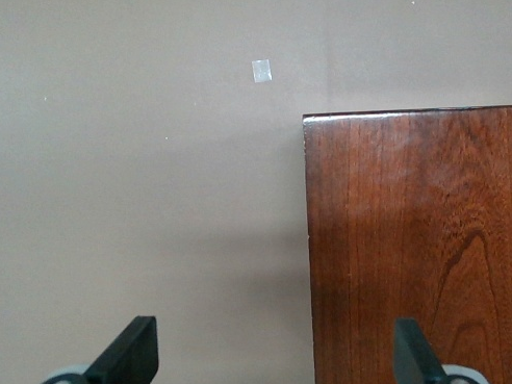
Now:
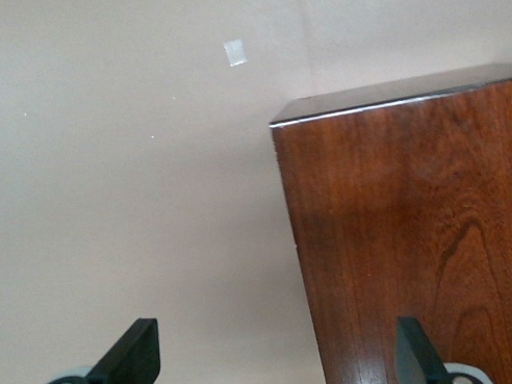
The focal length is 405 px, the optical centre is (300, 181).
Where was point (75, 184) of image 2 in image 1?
[78, 174]
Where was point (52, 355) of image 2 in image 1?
[4, 358]
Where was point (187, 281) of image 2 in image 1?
[171, 290]
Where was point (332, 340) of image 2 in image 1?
[329, 342]
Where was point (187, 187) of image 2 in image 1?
[191, 192]
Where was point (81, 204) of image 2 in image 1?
[79, 195]
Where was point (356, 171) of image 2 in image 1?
[376, 169]
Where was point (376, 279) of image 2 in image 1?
[381, 280]
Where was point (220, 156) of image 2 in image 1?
[229, 165]
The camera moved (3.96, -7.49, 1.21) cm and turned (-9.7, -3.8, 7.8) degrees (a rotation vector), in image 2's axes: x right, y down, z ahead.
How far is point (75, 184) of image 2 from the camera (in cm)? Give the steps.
In image 1: (78, 174)
Lens distortion: small
Corrected for the turn = (78, 174) rotated by (9.7, 3.8, -7.8) degrees = (106, 134)
Parallax in y = 134 - 184 = -50 px
Pixels from centre = 134 - 181 = -47 px
Depth = (focal length · move down - pixels from centre · move ahead) / parallax = (405 · (-7.49) - (-47) · 1.21) / (-50) = (-3033.45 - (-56.87)) / (-50) = -2976.58 / (-50) = 59.5 cm
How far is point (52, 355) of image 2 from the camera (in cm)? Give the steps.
In image 1: (4, 358)
Lens distortion: small
Corrected for the turn = (4, 358) rotated by (9.7, 3.8, -7.8) degrees = (79, 308)
Parallax in y = 308 - 355 = -47 px
Pixels from centre = 308 - 181 = 127 px
Depth = (focal length · move down - pixels from centre · move ahead) / parallax = (405 · (-7.49) - 127 · 1.21) / (-47) = (-3033.45 - 153.67) / (-47) = -3187.12 / (-47) = 67.8 cm
